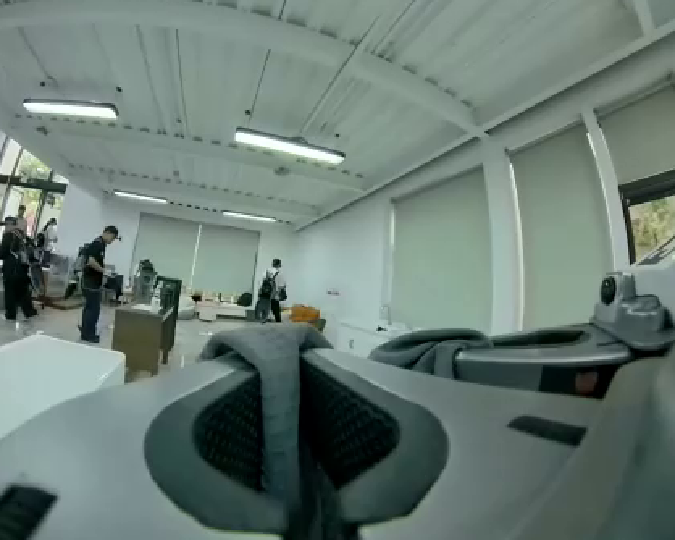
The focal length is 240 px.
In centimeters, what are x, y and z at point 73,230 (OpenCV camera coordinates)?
(-584.6, -62.8, 351.8)

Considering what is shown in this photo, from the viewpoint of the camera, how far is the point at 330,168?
11.304 ft

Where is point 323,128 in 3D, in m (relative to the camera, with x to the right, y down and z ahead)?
(-0.109, -1.578, 2.460)

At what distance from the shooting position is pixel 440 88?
178.1cm

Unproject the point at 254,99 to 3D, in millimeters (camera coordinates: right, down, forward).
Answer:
(-765, -1657, 1919)

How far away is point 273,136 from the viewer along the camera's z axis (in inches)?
82.63

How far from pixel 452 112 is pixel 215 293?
17.375 feet

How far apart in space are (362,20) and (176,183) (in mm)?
4409

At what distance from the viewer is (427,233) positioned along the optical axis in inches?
124.63

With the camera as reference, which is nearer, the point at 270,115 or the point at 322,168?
the point at 270,115

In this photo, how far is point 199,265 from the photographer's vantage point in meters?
4.820

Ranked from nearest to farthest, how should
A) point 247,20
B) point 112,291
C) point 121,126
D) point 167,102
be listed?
1. point 247,20
2. point 167,102
3. point 121,126
4. point 112,291

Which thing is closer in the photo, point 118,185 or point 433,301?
point 433,301

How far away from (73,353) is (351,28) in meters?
2.920

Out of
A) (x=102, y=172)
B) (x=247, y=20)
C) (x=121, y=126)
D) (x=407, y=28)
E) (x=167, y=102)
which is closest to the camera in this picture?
(x=247, y=20)

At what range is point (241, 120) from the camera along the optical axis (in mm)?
2248

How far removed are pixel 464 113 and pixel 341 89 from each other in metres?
1.182

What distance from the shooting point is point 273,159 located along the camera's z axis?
3049mm

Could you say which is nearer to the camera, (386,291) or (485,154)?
(485,154)

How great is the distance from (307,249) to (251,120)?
377.0cm

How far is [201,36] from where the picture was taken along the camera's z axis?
44.08 inches

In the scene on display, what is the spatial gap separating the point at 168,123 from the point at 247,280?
3.800 m

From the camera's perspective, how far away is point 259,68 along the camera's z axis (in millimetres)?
1541
